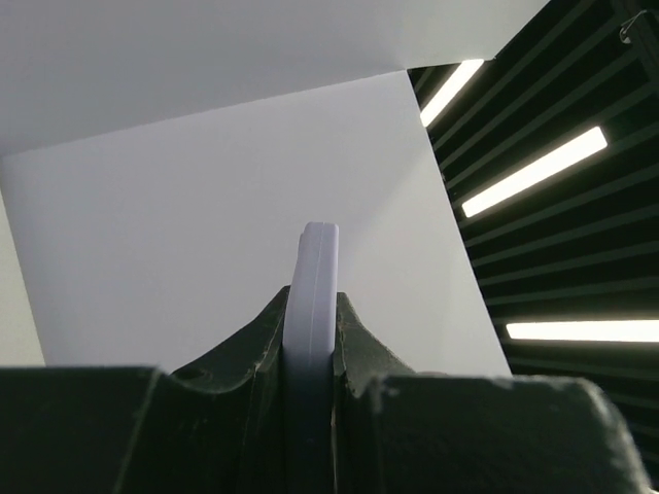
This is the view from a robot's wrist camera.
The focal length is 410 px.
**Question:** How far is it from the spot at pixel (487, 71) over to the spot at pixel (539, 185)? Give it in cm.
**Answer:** Best guess: 76.5 cm.

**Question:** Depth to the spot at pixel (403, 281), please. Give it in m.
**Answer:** I'd say 0.964 m.

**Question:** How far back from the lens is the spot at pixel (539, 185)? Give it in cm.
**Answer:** 228.9 cm from the camera.

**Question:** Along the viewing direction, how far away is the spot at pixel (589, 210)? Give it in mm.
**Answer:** Around 2089 mm.

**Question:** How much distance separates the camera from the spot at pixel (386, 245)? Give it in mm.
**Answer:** 965 mm or so.

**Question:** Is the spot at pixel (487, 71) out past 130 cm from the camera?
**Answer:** yes

